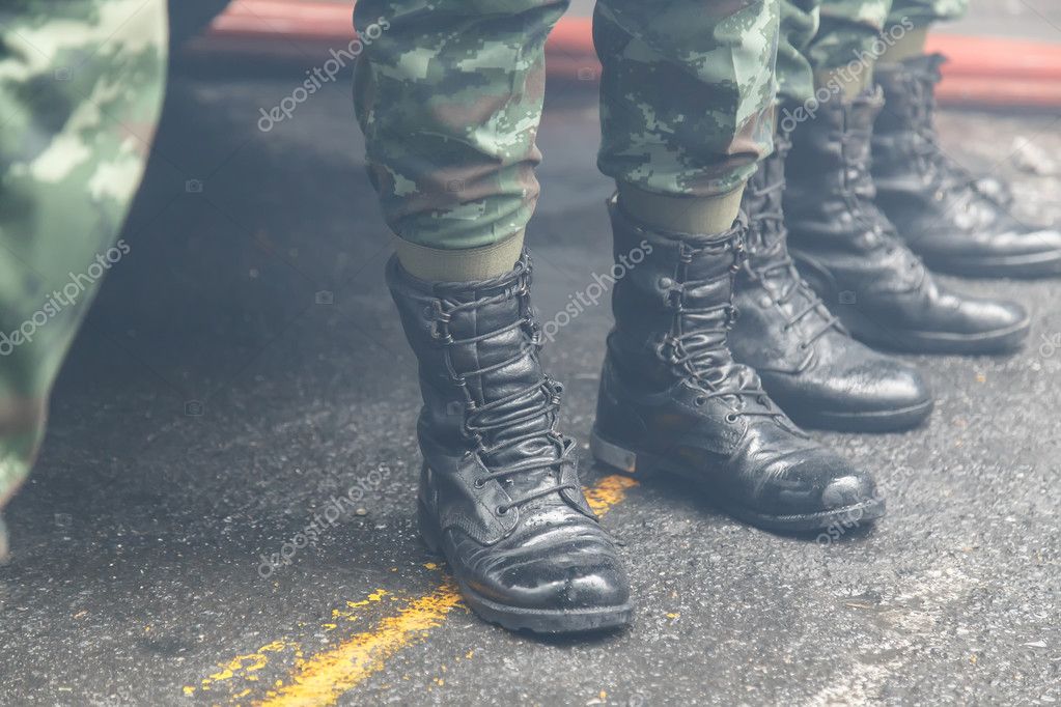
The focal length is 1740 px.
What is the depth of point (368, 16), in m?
1.256
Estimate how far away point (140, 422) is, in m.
1.613
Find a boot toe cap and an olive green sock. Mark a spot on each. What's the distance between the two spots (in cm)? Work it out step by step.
Boot toe cap: pixel (554, 573), depth ≈ 126.5 cm
Olive green sock: pixel (459, 260), depth ≈ 130.8 cm
Offset in the image plane ≈ 24.0 cm
Depth offset = 130.8 - 126.5 = 4.3 cm
Total distance = √(offset in the image plane² + depth offset²) = √(24.0² + 4.3²) = 24.4 cm
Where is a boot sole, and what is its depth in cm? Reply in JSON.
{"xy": [722, 504], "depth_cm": 146.2}
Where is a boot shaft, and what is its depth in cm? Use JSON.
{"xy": [475, 358], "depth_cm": 132.0}
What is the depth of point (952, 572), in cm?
137.8
